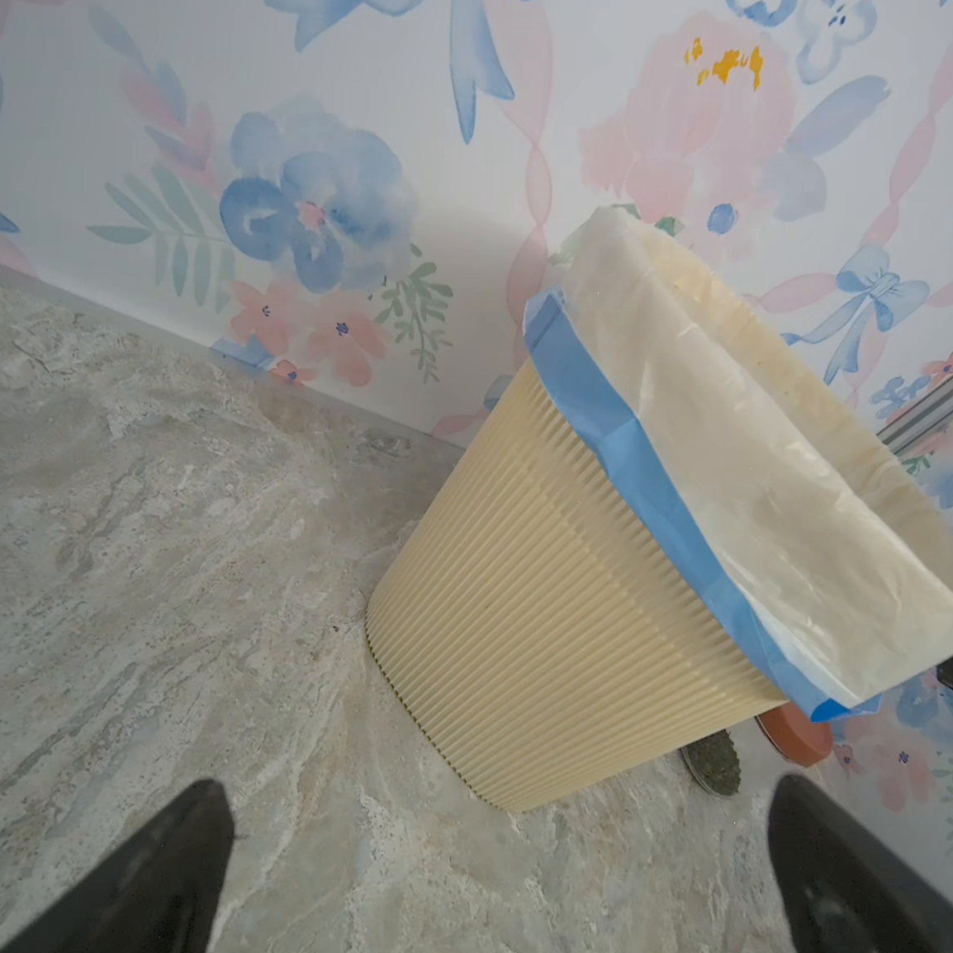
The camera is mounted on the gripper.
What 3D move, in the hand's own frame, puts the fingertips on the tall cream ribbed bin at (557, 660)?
3.1 centimetres to the right, 12.7 centimetres down, 16.7 centimetres forward
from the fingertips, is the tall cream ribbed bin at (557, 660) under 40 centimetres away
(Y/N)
Y
